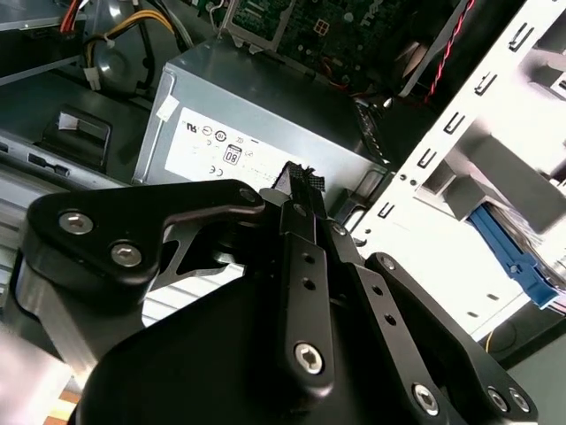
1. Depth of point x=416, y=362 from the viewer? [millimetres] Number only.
73
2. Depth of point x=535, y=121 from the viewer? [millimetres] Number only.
340
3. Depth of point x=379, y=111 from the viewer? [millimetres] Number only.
307
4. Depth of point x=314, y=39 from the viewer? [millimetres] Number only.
295
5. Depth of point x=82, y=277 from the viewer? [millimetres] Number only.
66
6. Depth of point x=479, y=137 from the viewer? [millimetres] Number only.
352
